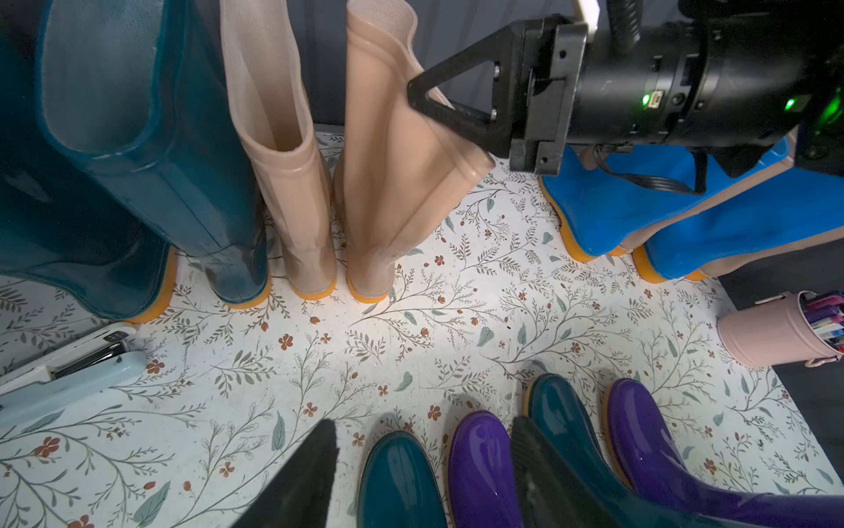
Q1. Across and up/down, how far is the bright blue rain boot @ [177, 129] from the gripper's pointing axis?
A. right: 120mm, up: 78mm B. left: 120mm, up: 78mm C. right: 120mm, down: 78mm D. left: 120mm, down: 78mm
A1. B. left: 120mm, up: 78mm

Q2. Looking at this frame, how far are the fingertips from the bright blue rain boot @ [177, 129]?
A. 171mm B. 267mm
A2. A. 171mm

